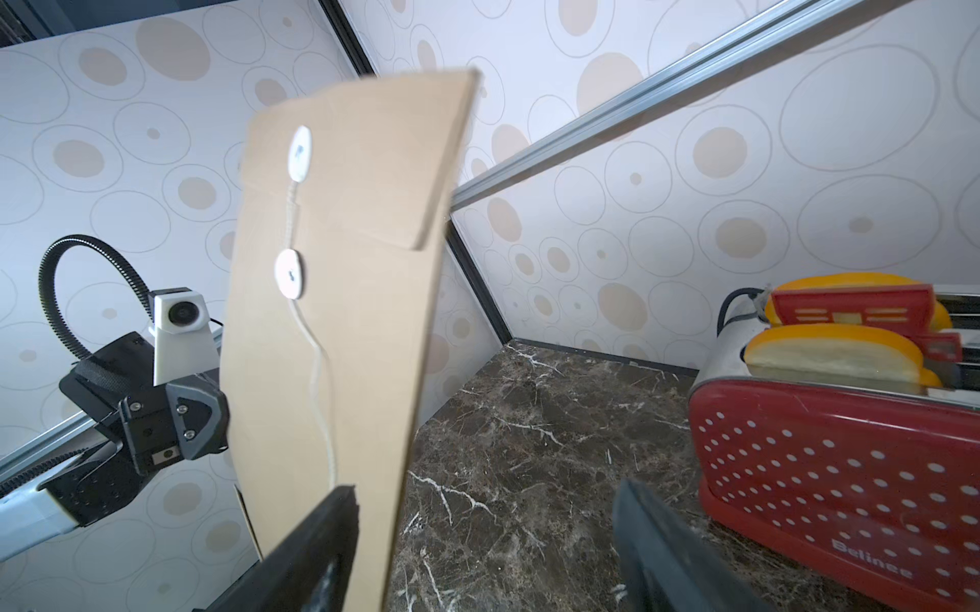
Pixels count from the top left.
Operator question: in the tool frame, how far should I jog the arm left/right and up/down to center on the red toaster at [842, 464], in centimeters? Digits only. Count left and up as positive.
(-25.9, -12.3)
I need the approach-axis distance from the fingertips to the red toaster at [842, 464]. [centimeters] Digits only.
11.6
